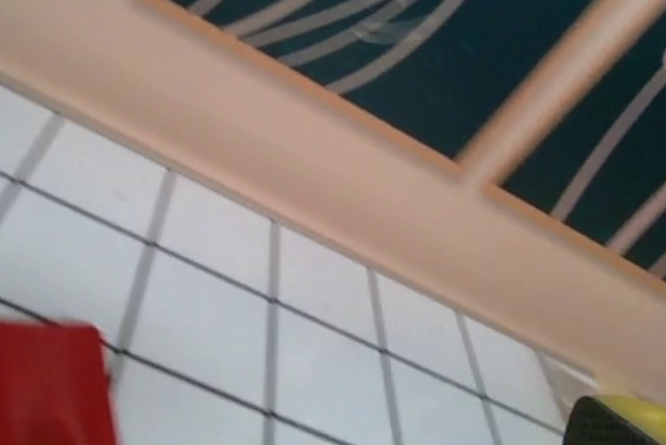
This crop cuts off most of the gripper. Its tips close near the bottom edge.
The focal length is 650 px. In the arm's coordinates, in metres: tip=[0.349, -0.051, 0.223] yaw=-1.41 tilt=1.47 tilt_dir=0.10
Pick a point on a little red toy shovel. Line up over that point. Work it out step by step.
Little red toy shovel: at (48, 436)
Going straight down, the gripper lands: below the image
Gap right in the image ≈ 0.009 m
Gap up in the image ≈ 0.127 m
Image right, in the arm's axes = (cos(yaw), sin(yaw)) = (cos(-1.41), sin(-1.41)) = (0.160, -0.987)
Image up, in the arm's axes = (-sin(yaw), cos(yaw)) = (0.987, 0.160)
Move = gap right · image right + gap up · image up = 0.009 · (0.160, -0.987) + 0.127 · (0.987, 0.160) = (0.127, 0.011) m
Target = tip + move = (0.349, -0.051) + (0.127, 0.011) = (0.476, -0.040) m
Distance to move = √(0.127² + 0.011²) = 0.127 m
Lined up before the move (within 0.02 m)? 0.127 ≥ 0.02, so no
